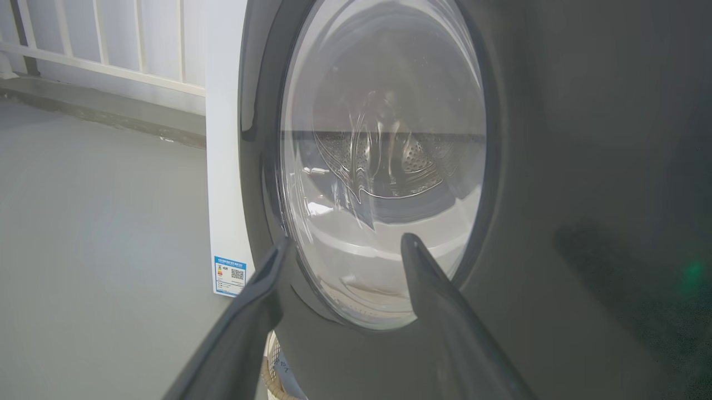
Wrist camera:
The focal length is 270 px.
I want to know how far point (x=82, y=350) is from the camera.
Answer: 43.8 cm.
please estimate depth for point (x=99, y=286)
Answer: 54.2 cm.
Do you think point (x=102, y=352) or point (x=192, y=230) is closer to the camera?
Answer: Point (x=102, y=352).
